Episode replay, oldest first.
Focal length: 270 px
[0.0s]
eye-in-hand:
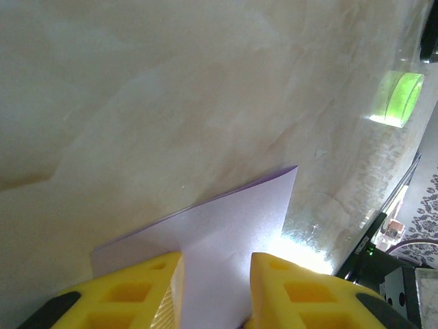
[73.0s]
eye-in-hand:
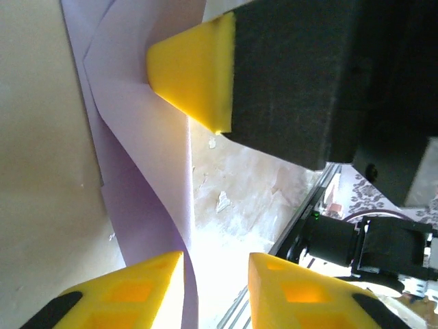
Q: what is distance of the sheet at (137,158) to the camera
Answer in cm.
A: Roughly 10.2 centimetres.
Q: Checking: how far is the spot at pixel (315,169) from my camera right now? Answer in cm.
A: Roughly 8.8 centimetres.
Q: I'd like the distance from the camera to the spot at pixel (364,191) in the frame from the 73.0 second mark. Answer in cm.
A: Roughly 63.8 centimetres.
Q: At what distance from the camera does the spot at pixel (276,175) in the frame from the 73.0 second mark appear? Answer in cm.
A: Roughly 25.4 centimetres.
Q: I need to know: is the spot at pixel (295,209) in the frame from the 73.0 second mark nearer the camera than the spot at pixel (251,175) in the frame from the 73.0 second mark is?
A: No.
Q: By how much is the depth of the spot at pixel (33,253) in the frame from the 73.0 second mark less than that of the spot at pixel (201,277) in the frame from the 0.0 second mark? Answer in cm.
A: 3.1 centimetres.
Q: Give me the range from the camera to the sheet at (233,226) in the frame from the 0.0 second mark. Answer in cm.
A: Roughly 11.3 centimetres.
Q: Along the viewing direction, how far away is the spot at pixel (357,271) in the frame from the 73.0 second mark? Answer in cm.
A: Roughly 32.8 centimetres.
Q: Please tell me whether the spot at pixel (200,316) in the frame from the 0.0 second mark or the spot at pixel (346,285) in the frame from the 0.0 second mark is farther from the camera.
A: The spot at pixel (200,316) in the frame from the 0.0 second mark.
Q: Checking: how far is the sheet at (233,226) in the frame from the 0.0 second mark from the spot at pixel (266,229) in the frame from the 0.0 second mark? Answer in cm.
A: Roughly 3.2 centimetres.
